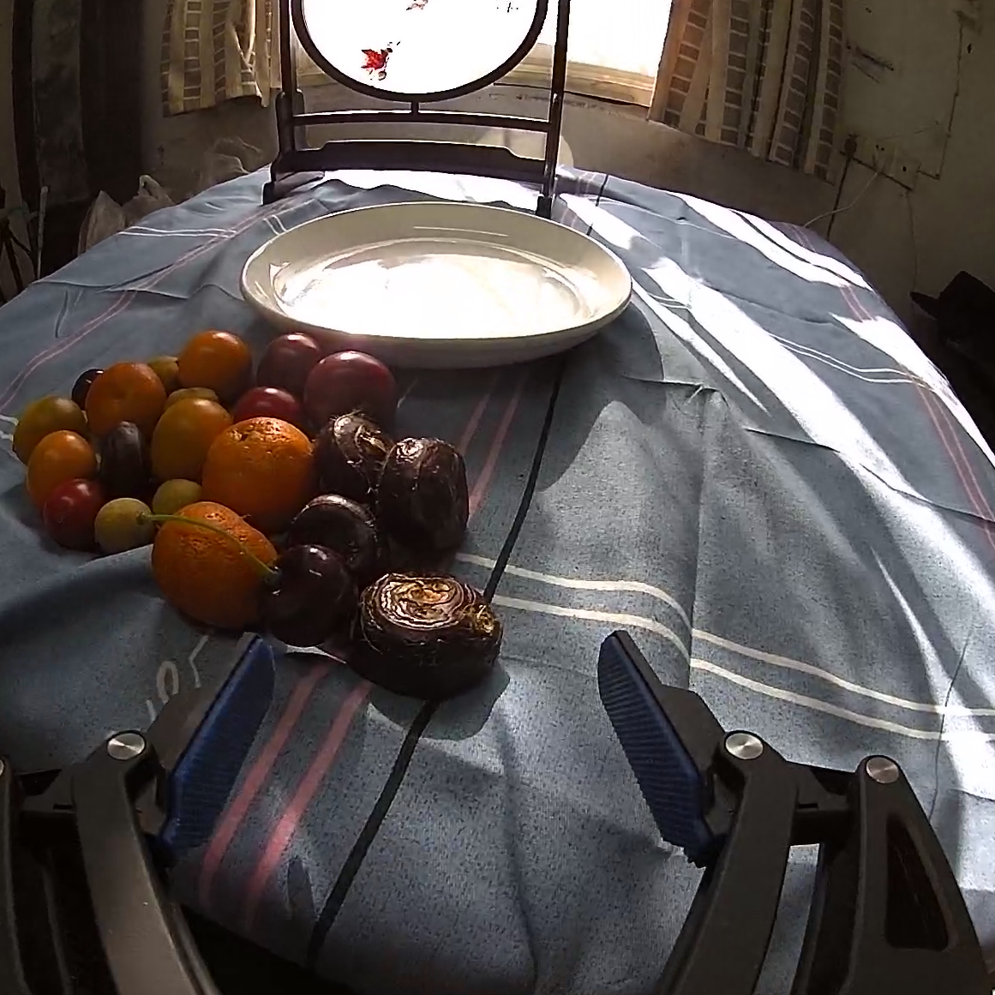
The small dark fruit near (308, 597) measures 2.7 centimetres across.
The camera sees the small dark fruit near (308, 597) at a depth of 14.4 centimetres.
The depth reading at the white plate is 35.0 centimetres.
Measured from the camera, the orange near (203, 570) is 14.5 centimetres away.
